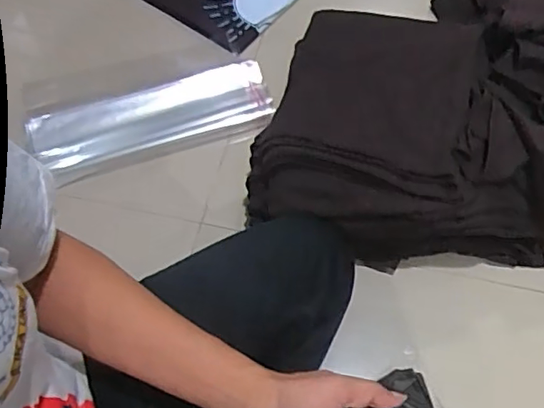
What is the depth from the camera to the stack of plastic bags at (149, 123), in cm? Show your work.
Edge pixels: (32, 153), (265, 85)
Physical size across the line of sight ≈ 39.0 cm
Size in the image = √((265 − 32)² + (153 − 85)²) = 243 px
Focal length ≈ 560 px
Depth = focal length × physical size ÷ size in the image = 560 × 39.0 ÷ 243 = 89.9 cm
